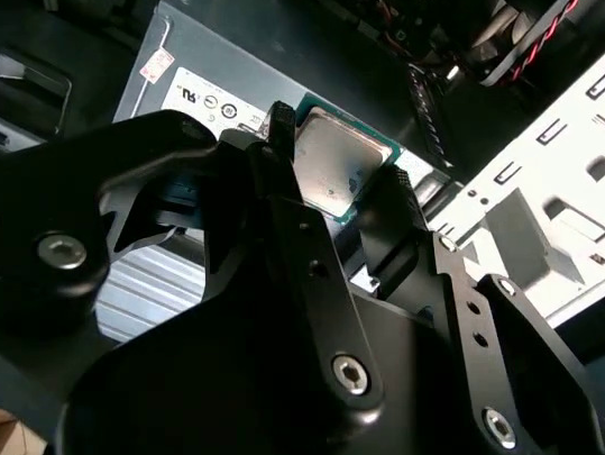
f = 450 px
Quick one: pixel [477, 154] nearer the lens than pixel [46, 0]?
yes
Quick one: how much further out is pixel [531, 193] than pixel [526, 436]? Measure in cm.
My estimate is 30.0 centimetres.
Camera distance of pixel [396, 318]? Measure in cm.
I'd say 9.3 centimetres.
Camera-to-pixel [344, 398] range? Measure in cm.
Somewhere near 6.2 centimetres.
the depth at pixel [471, 109]? Measure in cm.
About 22.5 centimetres.
